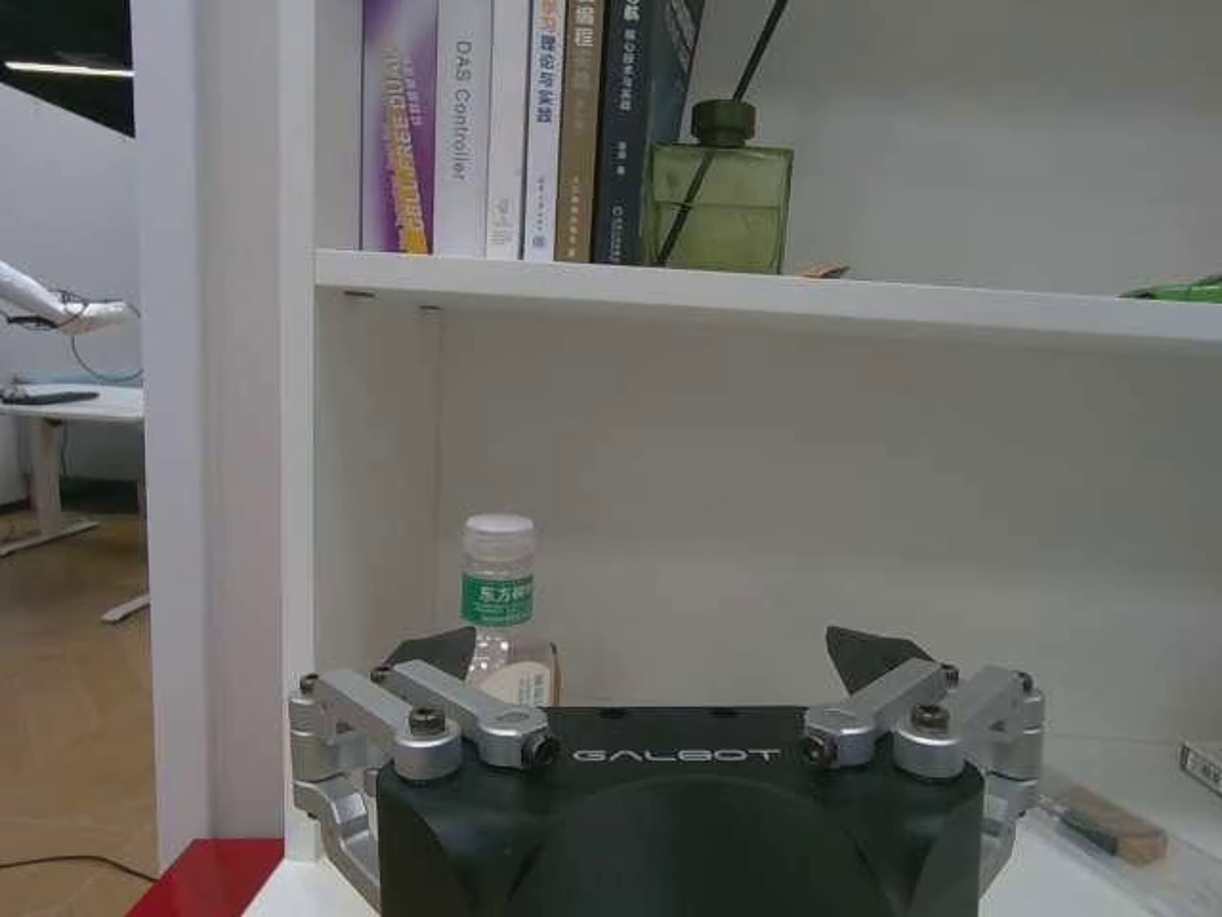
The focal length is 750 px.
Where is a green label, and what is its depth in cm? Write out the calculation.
Position in the image: (493, 602)
Endpoints: (463, 600), (531, 600)
Size in the image = 531 - 463 = 68 px
Real size ≈ 3.8 cm
Distance from the camera = focal length * real size / size in the image = 750 * 3.8 / 68 = 41.9 cm
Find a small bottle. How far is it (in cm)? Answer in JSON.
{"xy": [736, 224], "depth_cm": 47.3}
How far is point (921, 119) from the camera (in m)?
0.574
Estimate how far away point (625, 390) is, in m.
0.616
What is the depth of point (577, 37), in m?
0.403
